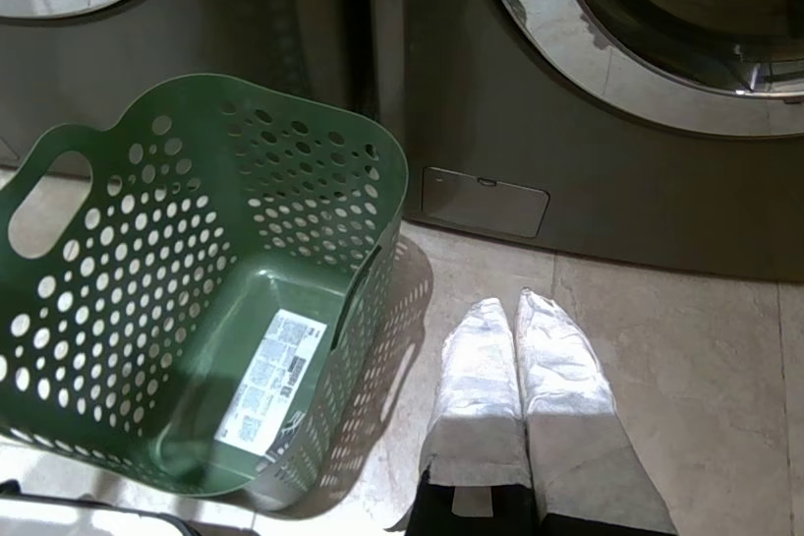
Query: What's the white taped label's width?
Result: 2.7 inches.
Query: How long do you think the white taped label is?
Result: 7.5 inches.
